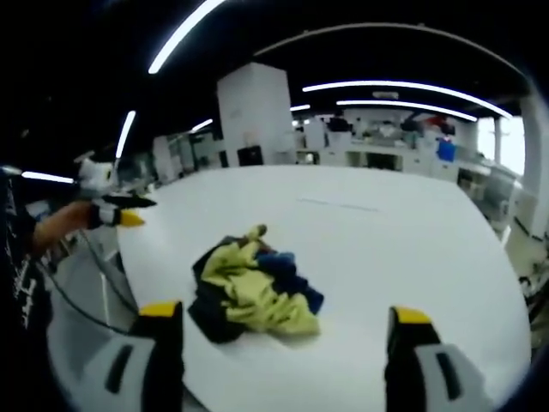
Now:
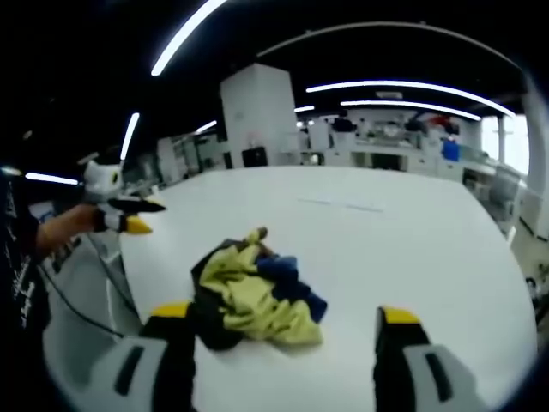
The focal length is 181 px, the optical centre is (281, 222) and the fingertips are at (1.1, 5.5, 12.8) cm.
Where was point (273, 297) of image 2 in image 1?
[273, 290]
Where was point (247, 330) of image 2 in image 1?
[249, 322]
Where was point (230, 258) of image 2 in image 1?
[231, 254]
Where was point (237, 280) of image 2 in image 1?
[239, 274]
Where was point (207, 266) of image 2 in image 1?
[208, 262]
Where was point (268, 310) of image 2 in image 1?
[268, 302]
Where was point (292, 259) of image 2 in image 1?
[290, 255]
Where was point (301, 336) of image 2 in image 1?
[300, 327]
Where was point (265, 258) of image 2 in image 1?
[265, 254]
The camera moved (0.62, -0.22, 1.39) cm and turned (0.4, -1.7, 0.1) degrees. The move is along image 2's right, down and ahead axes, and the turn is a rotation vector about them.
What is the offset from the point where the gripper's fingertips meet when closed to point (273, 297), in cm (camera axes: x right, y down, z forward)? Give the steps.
In image 1: (273, 290)
Lens distortion: small
Without the rotation = (273, 290) rotated by (-0.4, 1.7, -0.1) degrees = (278, 291)
Shift in y = 291 − 297 = -6 px, too small to triangulate
Estimated depth ≈ 20.9 cm
Right of the camera ≈ -1.1 cm
Down from the camera ≈ 9.2 cm
From the fingertips = (right, down, depth) − fingertips = (-1.1, 9.2, 20.9) − (1.1, 5.5, 12.8) = (-2.2, 3.7, 8.1) cm
Between the fingers? no
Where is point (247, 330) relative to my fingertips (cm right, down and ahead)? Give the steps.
In image 1: (249, 322)
Lens distortion: too large to triangulate
Estimated depth ≈ 18.4 cm
Right of the camera ≈ -4.1 cm
Down from the camera ≈ 12.9 cm
From the fingertips = (right, down, depth) − fingertips = (-4.1, 12.9, 18.4) − (1.1, 5.5, 12.8) = (-5.2, 7.4, 5.6) cm
Between the fingers? no
